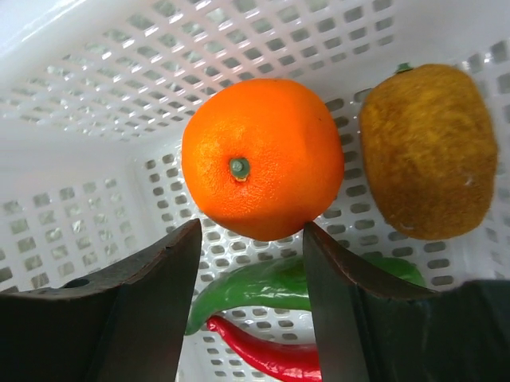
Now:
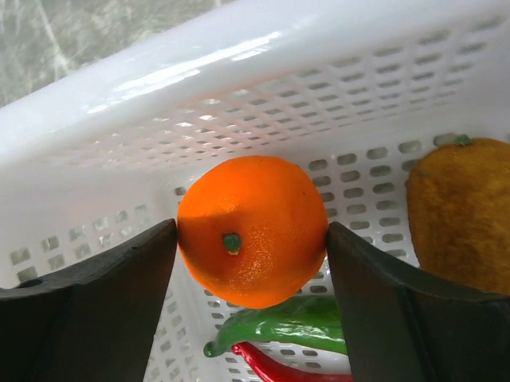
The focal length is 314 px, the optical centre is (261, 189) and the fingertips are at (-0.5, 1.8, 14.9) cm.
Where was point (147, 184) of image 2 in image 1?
[119, 156]
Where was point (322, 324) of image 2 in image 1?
[288, 280]
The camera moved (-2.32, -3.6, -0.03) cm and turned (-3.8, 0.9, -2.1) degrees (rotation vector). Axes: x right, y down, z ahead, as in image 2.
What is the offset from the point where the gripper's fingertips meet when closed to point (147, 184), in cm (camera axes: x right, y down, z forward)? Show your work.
Same point in image 1: (119, 156)
Lens distortion: small
Without the rotation = (119, 156) rotated by (3.8, -0.9, 2.1) degrees = (113, 129)
Parallax in y = 129 − 184 = -55 px
Pixels from centre = 129 − 189 = -60 px
Depth = (focal length × move down − pixels from centre × move ahead) ÷ parallax = (314 × (-3.6) − (-60) × (-0.03)) ÷ (-55) = (-1130.4 − 1.8) ÷ (-55) = -1132.2 ÷ (-55) = 20.6 cm
Right of the camera = (x − centre x) × depth ÷ focal length = (147 − 261) × 20.6 ÷ 314 = -7.5 cm
Down from the camera = (y − centre y) × depth ÷ focal length = (184 − 189) × 20.6 ÷ 314 = -0.3 cm
From the fingertips = (right, down, depth) − fingertips = (-7.5, -0.3, 20.6) − (-0.5, 1.8, 14.9) = (-7.0, -2.1, 5.7) cm
Between the fingers? no
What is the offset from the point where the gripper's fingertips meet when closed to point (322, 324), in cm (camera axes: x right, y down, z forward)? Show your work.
Same point in image 1: (288, 280)
Lens distortion: small
Without the rotation = (288, 280) rotated by (3.8, -0.9, 2.1) degrees = (280, 259)
Parallax in y = 259 − 324 = -65 px
Pixels from centre = 259 − 189 = 70 px
Depth = (focal length × move down − pixels from centre × move ahead) ÷ parallax = (314 × (-3.6) − 70 × (-0.03)) ÷ (-65) = (-1130.4 − (-2.1)) ÷ (-65) = -1128.3 ÷ (-65) = 17.4 cm
Right of the camera = (x − centre x) × depth ÷ focal length = (322 − 261) × 17.4 ÷ 314 = 3.4 cm
Down from the camera = (y − centre y) × depth ÷ focal length = (324 − 189) × 17.4 ÷ 314 = 7.5 cm
From the fingertips = (right, down, depth) − fingertips = (3.4, 7.5, 17.4) − (-0.5, 1.8, 14.9) = (3.9, 5.7, 2.5) cm
Between the fingers? no
